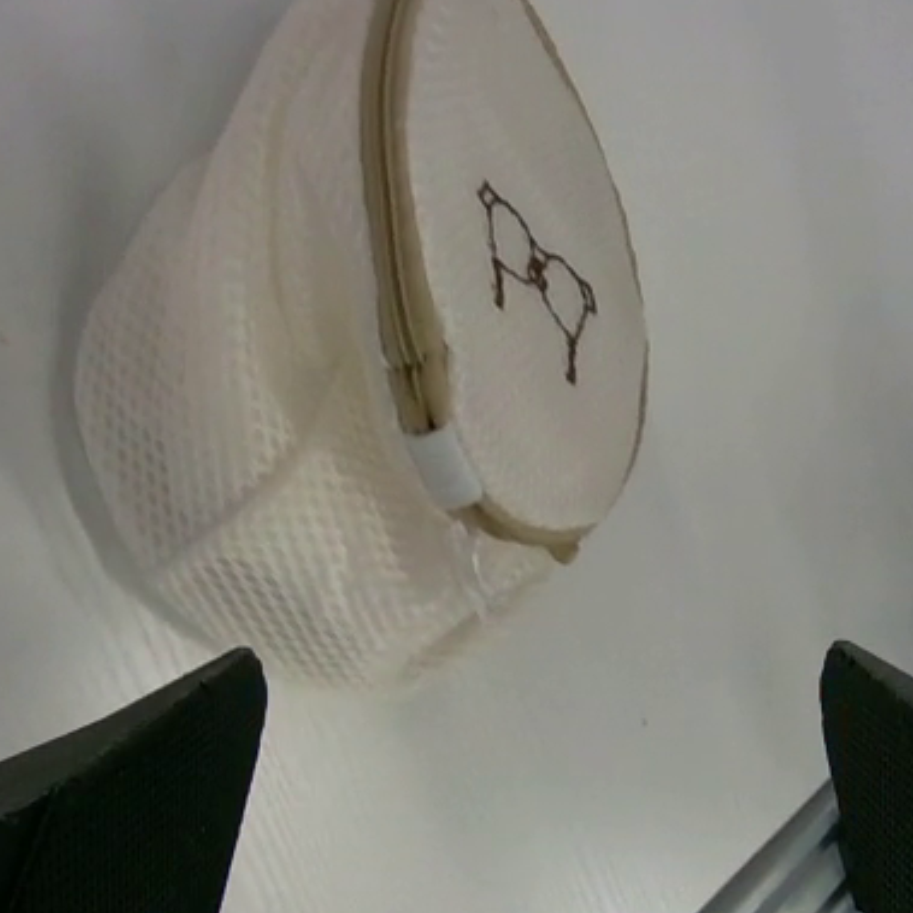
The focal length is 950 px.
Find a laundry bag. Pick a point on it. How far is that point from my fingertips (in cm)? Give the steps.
Where the fingertips would meet: at (532, 667), depth ≈ 14.9 cm
Laundry bag: at (362, 377), depth ≈ 21.5 cm
Ahead = object depth - fingertip depth = 21.5 - 14.9 = 6.6 cm
Right of the fingertips ≈ -3.9 cm
Down from the fingertips ≈ -5.8 cm
Distance = √(ahead² + right² + down²) = √(6.6² + (-3.9)² + (-5.8)²) = 9.6 cm
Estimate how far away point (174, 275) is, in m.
0.222
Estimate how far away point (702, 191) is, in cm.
39.7
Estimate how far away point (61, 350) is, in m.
0.240
